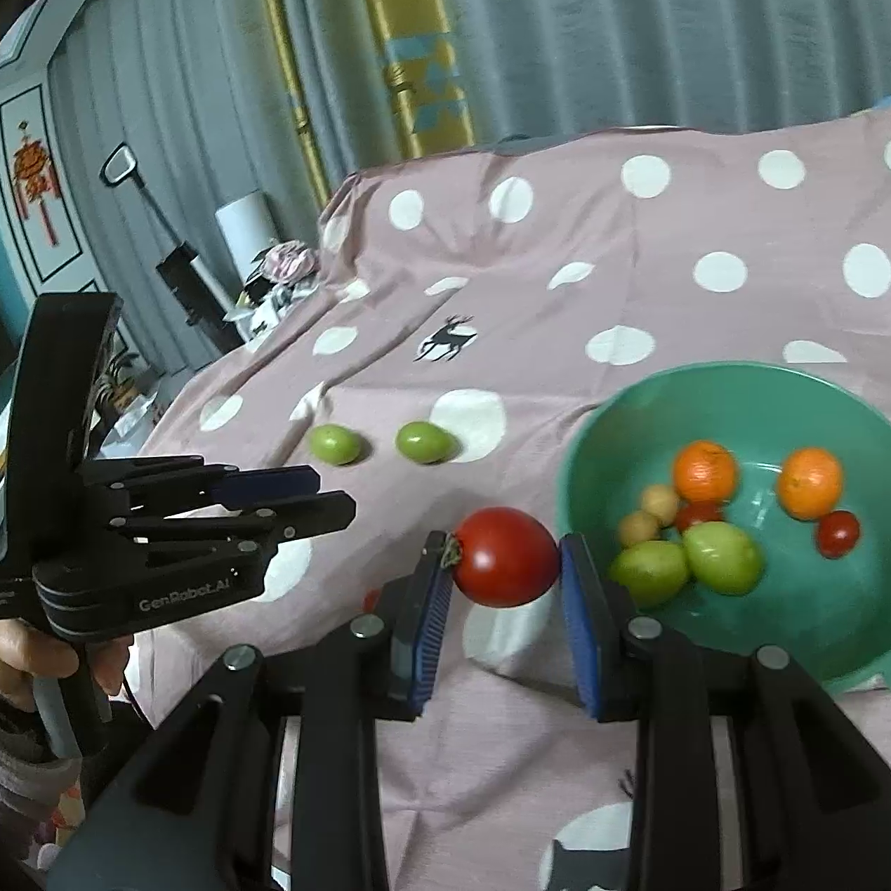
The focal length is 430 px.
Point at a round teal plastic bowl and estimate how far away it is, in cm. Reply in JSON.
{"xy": [857, 610], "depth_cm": 16.9}
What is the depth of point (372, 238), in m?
0.678
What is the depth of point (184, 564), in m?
0.101
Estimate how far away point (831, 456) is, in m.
0.212
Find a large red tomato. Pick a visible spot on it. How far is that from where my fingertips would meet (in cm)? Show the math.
Where the fingertips would meet: pixel (513, 556), depth ≈ 12.9 cm
Large red tomato: pixel (507, 557), depth ≈ 10.5 cm
Ahead = object depth − fingertip depth = 10.5 − 12.9 = -2.4 cm
Right of the fingertips ≈ -0.2 cm
Down from the fingertips ≈ -0.7 cm
Total distance = √(ahead² + right² + down²) = √((-2.4)² + (-0.2)² + (-0.7)²) = 2.5 cm
